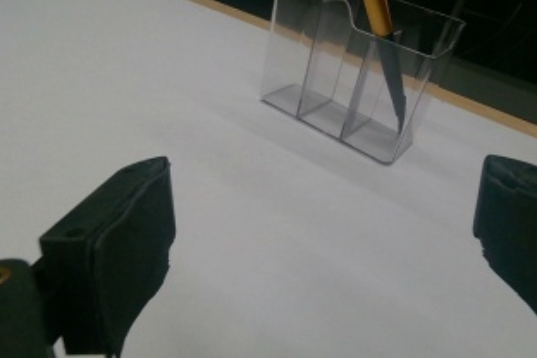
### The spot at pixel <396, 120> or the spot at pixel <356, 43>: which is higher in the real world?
The spot at pixel <356, 43>

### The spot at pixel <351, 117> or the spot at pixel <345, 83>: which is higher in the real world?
The spot at pixel <345, 83>

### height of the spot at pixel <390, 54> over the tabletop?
Around 8 centimeters

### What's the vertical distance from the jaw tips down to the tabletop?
Around 8 centimeters

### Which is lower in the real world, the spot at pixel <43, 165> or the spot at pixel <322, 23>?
The spot at pixel <43, 165>

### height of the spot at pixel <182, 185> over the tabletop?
Around 0 centimeters

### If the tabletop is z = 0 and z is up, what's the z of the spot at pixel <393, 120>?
Around 4 centimeters

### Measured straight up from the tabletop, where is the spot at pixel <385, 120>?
Around 3 centimeters

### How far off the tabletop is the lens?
Around 15 centimeters

